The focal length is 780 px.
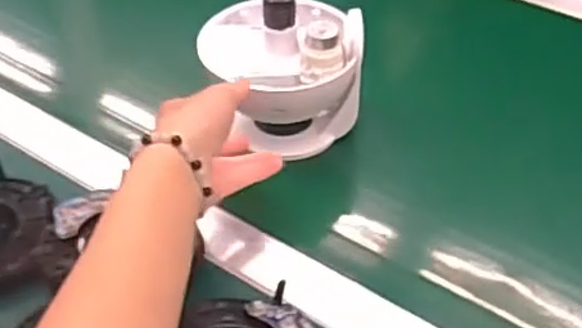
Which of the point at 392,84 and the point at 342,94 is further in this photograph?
the point at 392,84

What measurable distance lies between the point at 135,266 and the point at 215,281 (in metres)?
0.145

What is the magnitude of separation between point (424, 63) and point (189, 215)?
51.4 cm

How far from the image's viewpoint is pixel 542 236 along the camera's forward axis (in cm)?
83.6

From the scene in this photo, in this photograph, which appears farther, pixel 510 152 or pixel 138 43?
pixel 138 43

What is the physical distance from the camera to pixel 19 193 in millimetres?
549

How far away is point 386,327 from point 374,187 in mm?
428

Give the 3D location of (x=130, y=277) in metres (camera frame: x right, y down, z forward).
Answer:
(-0.070, 0.049, 0.335)

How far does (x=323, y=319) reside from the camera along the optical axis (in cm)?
47.1

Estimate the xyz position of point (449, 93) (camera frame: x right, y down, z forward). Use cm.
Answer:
(17.1, -7.6, 85.2)

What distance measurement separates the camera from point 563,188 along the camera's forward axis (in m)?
0.814

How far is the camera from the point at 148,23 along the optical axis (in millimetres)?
1131

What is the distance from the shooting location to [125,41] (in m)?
1.163

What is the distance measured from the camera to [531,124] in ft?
2.686

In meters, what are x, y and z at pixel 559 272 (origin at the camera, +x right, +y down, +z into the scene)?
(0.288, 0.116, 0.830)

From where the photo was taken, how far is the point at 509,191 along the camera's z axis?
843 millimetres

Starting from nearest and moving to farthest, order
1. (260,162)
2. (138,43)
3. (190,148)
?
1. (190,148)
2. (260,162)
3. (138,43)

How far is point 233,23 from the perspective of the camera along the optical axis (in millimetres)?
612

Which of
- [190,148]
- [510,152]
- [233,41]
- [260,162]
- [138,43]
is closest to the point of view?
[190,148]

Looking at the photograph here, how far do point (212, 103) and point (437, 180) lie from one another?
48.6 cm

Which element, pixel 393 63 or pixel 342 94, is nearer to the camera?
pixel 342 94

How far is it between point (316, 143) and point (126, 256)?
0.294 metres

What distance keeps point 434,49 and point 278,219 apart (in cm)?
32.0
